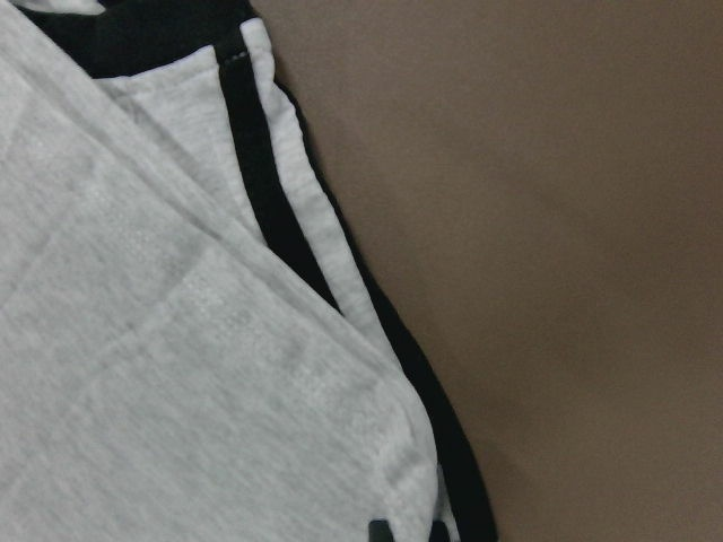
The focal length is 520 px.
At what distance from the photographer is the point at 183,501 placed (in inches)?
6.75

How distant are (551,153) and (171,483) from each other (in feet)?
0.525

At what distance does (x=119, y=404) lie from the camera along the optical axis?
0.172 meters

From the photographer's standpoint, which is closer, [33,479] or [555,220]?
[555,220]

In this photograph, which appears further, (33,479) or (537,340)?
(33,479)

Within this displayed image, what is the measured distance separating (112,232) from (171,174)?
27 mm

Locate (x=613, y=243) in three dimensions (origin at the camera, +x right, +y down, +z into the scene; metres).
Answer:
(0.074, -0.008, 0.154)

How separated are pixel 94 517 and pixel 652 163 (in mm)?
210

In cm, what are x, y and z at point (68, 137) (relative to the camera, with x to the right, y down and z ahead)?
(-9.6, -4.3, 17.0)

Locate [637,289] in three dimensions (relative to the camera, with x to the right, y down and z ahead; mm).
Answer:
(80, 6, 153)

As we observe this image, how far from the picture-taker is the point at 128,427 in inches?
6.79

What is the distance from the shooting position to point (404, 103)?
160 millimetres

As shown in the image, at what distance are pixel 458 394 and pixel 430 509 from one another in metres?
0.034

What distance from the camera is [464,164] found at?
0.158 meters

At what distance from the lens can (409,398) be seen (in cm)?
15.6

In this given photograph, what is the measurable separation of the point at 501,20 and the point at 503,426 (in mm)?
122

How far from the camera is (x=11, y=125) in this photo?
0.563 feet

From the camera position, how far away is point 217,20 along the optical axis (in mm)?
164

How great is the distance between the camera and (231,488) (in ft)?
0.555

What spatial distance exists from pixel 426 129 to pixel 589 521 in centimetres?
12.6
